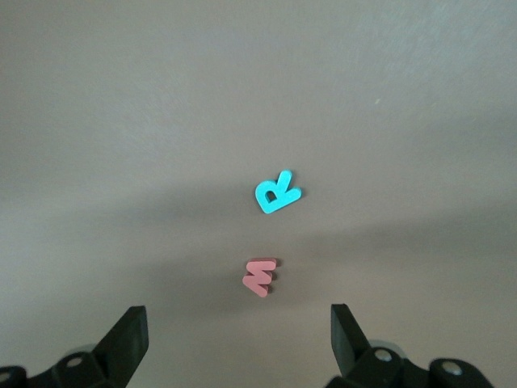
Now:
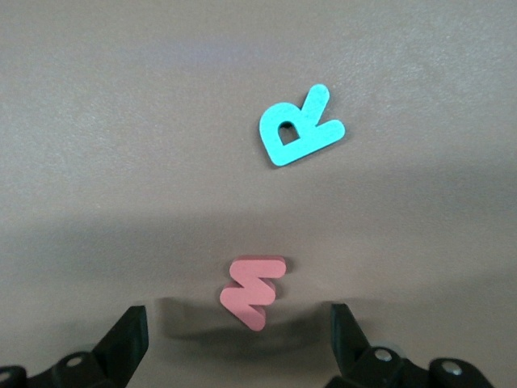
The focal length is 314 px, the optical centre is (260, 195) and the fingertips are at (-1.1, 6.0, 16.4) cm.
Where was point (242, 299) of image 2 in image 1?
[254, 281]
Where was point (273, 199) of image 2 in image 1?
[266, 229]
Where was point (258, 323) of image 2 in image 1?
[263, 293]
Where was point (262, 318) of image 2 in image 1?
[265, 291]
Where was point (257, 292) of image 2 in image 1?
[261, 277]
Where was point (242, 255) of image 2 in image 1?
[252, 258]
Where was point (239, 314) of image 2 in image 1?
[253, 289]
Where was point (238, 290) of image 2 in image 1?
[251, 277]
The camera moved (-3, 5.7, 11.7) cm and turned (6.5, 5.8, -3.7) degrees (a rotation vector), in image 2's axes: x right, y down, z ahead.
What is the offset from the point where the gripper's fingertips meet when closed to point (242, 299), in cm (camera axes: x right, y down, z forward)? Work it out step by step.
Same point in image 1: (254, 281)
Lens distortion: small
Corrected for the turn = (254, 281) rotated by (-6.5, -5.8, 3.7) degrees = (214, 320)
Parallax in x = 214 − 242 = -28 px
Pixels from centre = 214 − 260 = -46 px
Depth = (focal length × move right − pixels from centre × move ahead) ÷ parallax = (314 × (-3) − (-46) × 11.7) ÷ (-28) = (-942 − (-538.2)) ÷ (-28) = -403.8 ÷ (-28) = 14.4 cm
Right of the camera = (x − centre x) × depth ÷ focal length = (242 − 260) × 14.4 ÷ 314 = -0.8 cm
Down from the camera = (y − centre y) × depth ÷ focal length = (299 − 195) × 14.4 ÷ 314 = 4.8 cm
Offset = (right, down, depth) − fingertips = (-0.8, 4.8, 14.4) − (-1.1, 6.0, 16.4) = (0.3, -1.2, -2.0) cm
Would closing now pinch that exact spot? maybe
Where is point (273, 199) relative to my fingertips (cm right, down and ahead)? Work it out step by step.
Same point in image 1: (266, 229)
Lens distortion: small
Corrected for the turn = (266, 229) rotated by (-6.5, -5.8, 3.7) degrees = (231, 265)
Parallax in y = 265 − 199 = 66 px
Pixels from centre = 265 − 195 = 70 px
Depth = (focal length × move down − pixels from centre × move ahead) ÷ parallax = (314 × 5.7 − 70 × 11.7) ÷ 66 = (1789.8 − 819) ÷ 66 = 970.8 ÷ 66 = 14.7 cm
Right of the camera = (x − centre x) × depth ÷ focal length = (273 − 260) × 14.7 ÷ 314 = 0.6 cm
Down from the camera = (y − centre y) × depth ÷ focal length = (199 − 195) × 14.7 ÷ 314 = 0.2 cm
Offset = (right, down, depth) − fingertips = (0.6, 0.2, 14.7) − (-1.1, 6.0, 16.4) = (1.7, -5.8, -1.7) cm
Would closing now pinch that exact spot? no
